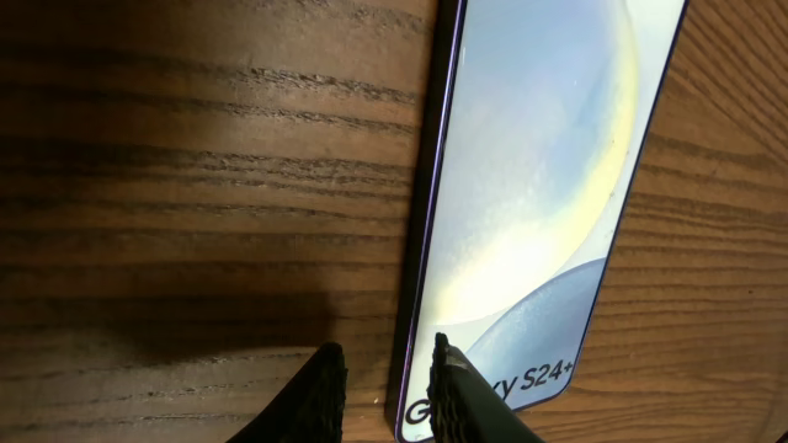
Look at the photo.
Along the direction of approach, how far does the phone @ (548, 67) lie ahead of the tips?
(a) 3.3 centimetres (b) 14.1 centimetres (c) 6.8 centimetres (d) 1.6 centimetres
a
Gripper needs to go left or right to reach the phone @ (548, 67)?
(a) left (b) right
b
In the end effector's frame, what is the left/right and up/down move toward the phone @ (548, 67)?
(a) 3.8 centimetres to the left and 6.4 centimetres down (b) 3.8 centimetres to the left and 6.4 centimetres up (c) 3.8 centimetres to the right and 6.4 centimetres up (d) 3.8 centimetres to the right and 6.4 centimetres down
c
